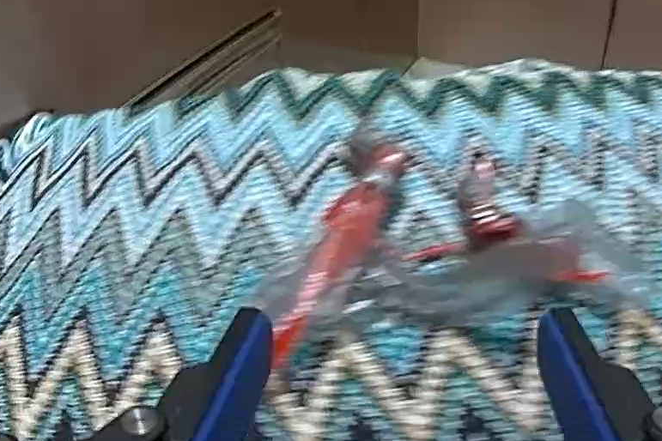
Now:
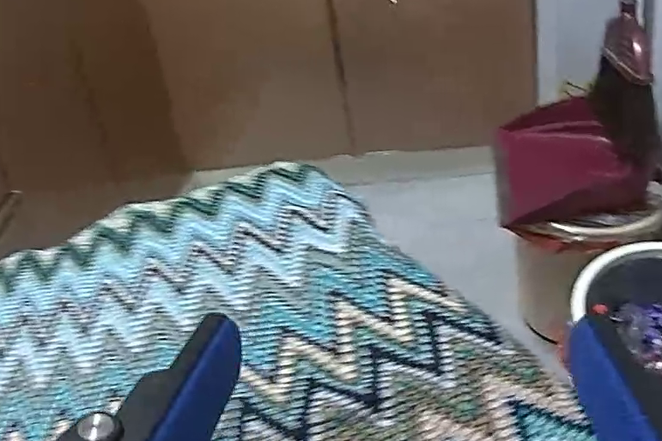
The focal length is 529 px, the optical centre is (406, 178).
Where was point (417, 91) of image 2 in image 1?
out of view
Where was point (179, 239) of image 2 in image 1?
[618, 118]
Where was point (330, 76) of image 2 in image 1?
[601, 7]
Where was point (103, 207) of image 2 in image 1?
[344, 65]
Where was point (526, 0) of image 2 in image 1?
out of view
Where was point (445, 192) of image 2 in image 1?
out of view
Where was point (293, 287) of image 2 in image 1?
out of view
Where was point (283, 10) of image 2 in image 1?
out of view
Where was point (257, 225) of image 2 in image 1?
out of view
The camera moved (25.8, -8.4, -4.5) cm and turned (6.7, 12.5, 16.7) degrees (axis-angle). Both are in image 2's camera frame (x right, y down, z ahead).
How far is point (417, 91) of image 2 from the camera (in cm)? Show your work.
Same point in image 1: out of view, so can't triangulate
Estimated depth: about 122.8 cm
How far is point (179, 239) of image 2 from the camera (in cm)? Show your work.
Same point in image 1: (618, 118)
Lens distortion: too large to triangulate
Estimated depth: about 42.9 cm
